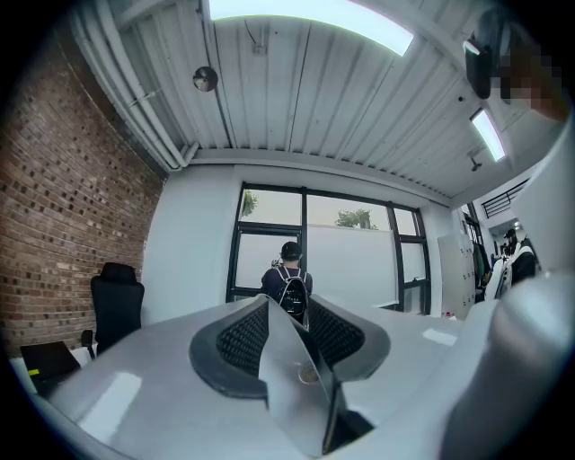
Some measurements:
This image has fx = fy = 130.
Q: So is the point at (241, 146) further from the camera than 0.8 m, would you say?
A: yep
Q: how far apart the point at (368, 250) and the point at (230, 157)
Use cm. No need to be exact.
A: 243 cm
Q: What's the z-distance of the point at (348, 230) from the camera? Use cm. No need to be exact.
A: 198 cm
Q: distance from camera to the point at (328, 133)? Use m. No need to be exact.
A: 1.41 m
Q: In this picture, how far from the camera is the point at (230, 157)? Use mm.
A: 1624 mm
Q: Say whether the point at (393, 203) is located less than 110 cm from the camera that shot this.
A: nope
